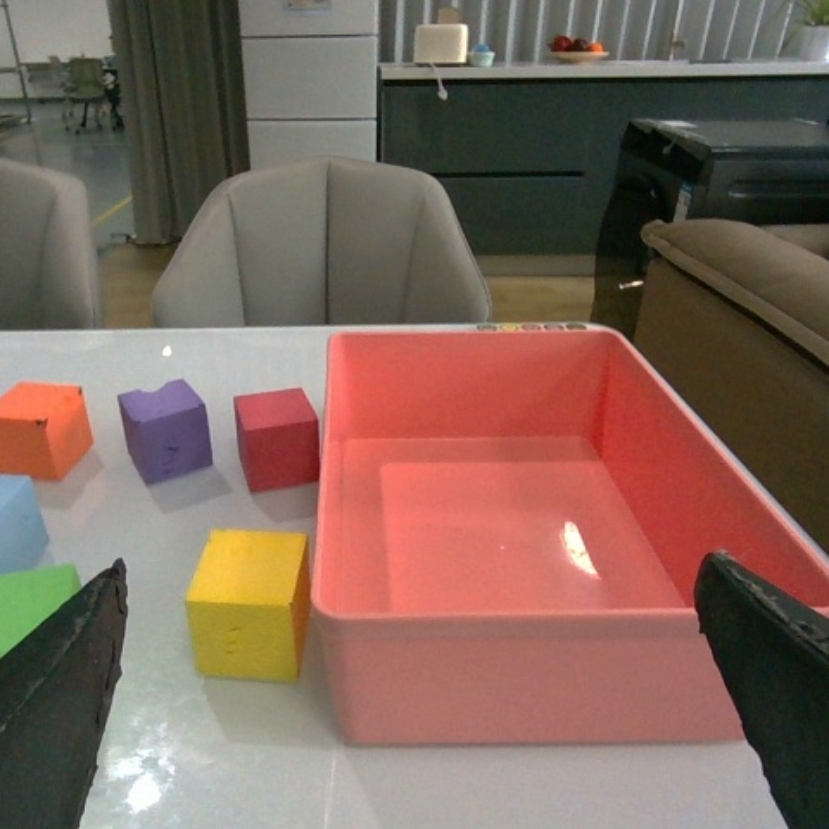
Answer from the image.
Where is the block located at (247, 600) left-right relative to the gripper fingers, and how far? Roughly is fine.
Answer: Roughly 0.05m to the left for the block located at (247, 600).
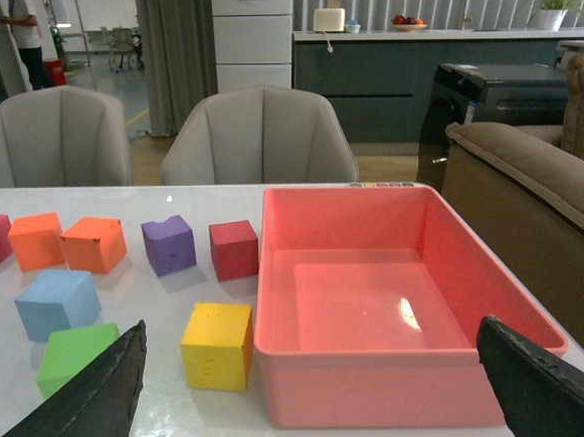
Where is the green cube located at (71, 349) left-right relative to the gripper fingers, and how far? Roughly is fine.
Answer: Roughly 0.18m to the left for the green cube located at (71, 349).
